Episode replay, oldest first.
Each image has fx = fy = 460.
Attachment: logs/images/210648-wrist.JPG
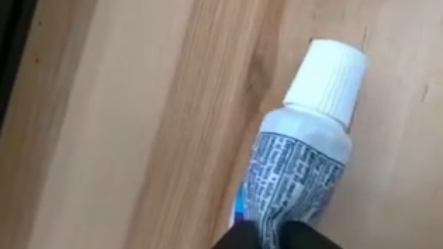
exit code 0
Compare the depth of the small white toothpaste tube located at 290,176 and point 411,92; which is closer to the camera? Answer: small white toothpaste tube located at 290,176
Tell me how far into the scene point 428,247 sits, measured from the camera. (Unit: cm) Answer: 12.1
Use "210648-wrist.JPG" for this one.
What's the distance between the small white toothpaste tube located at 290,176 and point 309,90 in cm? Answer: 2.1
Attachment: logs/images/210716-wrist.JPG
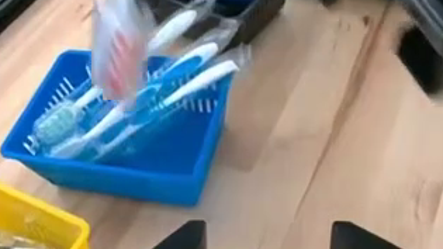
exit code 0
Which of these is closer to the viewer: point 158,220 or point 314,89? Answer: point 158,220
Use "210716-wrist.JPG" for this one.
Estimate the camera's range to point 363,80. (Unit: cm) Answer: 40.9
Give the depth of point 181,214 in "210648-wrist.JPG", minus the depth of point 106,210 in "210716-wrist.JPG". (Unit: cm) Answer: -23.2
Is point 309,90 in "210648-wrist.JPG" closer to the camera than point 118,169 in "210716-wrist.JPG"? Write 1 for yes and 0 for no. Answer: 1
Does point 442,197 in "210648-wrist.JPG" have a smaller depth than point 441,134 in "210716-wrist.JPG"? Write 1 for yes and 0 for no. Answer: 1
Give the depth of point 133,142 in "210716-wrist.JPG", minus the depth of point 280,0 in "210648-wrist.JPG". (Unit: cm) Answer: 24.6
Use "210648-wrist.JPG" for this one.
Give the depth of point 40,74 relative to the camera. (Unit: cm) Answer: 12.7
